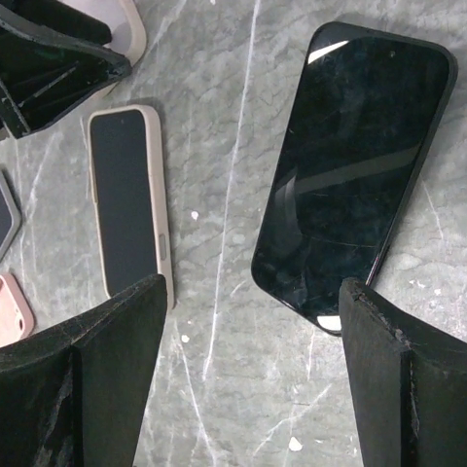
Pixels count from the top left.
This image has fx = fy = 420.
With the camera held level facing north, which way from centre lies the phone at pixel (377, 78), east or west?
east
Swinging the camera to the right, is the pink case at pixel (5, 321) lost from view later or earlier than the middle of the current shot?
earlier
